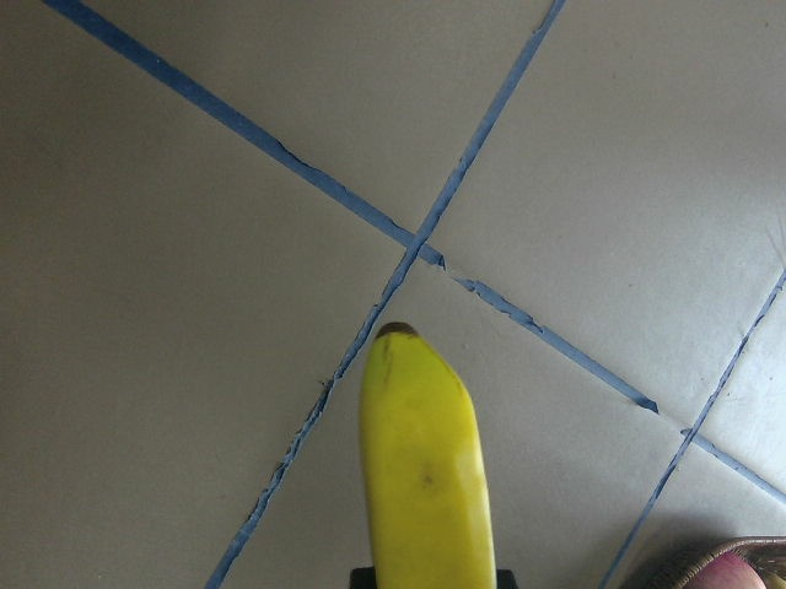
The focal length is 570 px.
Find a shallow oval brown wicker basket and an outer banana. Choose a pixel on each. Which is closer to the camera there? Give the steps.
Shallow oval brown wicker basket: at (765, 552), depth ≈ 65.7 cm
Outer banana: at (426, 493), depth ≈ 14.6 cm
Depths: 14.6 < 65.7
Closer to the camera: outer banana
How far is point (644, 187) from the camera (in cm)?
46.5
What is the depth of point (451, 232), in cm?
39.4
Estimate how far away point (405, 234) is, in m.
0.38
